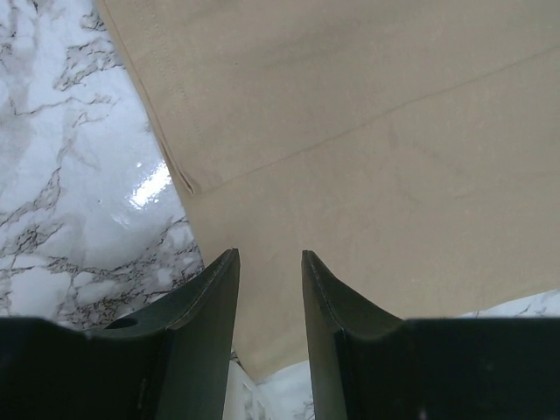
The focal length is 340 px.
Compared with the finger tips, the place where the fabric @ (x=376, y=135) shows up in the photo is higher.
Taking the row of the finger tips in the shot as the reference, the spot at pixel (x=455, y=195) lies above it.
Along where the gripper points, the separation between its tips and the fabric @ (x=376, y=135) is 0.12 m.
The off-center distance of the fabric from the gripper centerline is 0.07 m to the right.
